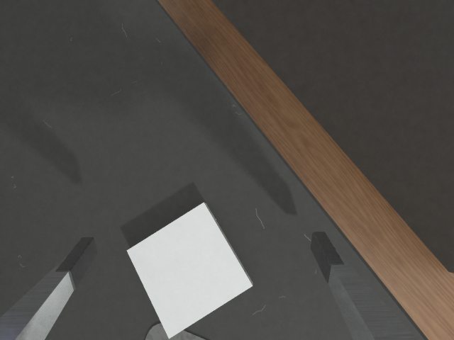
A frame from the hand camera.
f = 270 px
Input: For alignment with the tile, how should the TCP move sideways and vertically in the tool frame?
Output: Left by 9mm; down by 20mm.
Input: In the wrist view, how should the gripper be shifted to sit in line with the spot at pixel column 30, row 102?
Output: Left by 124mm; up by 56mm.
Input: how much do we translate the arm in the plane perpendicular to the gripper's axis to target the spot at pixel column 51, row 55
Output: Left by 114mm; up by 87mm.
